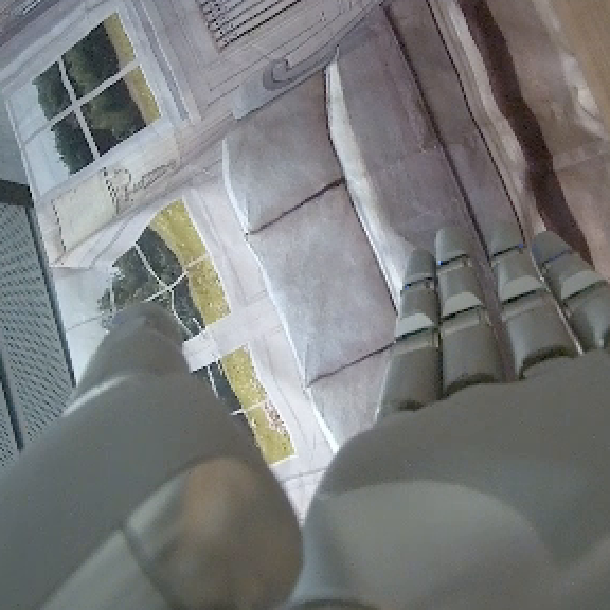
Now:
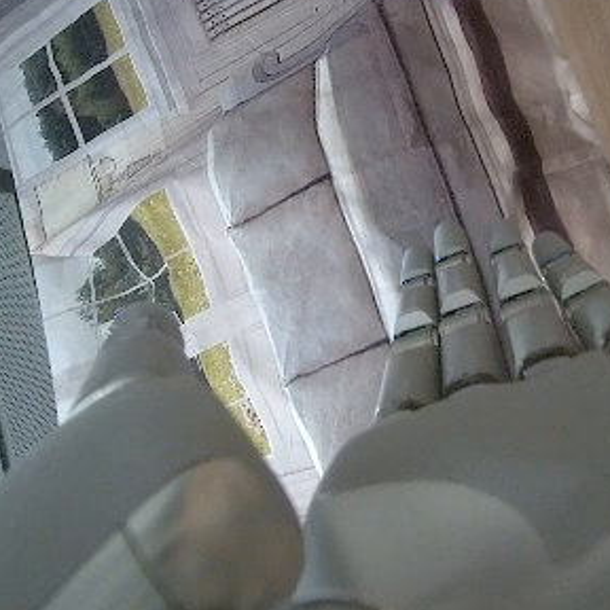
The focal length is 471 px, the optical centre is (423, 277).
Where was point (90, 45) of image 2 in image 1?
[102, 59]
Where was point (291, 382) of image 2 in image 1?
[312, 383]
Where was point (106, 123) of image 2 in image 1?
[121, 135]
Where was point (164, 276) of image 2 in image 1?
[183, 283]
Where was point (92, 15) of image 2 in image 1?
[102, 30]
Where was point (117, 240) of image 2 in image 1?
[136, 250]
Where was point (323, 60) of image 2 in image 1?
[333, 66]
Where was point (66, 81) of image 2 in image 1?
[79, 95]
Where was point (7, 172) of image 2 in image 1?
[23, 187]
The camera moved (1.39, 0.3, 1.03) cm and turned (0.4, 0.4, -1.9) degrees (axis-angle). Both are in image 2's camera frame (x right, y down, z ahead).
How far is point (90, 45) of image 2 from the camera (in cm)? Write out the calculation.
Same point in image 1: (102, 59)
Lens distortion: small, but non-square pixels can throw off triangulation
Depth ≈ 70.9 cm
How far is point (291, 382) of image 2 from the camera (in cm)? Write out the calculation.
Same point in image 1: (312, 383)
Lens distortion: small, but non-square pixels can throw off triangulation
Depth ≈ 56.3 cm
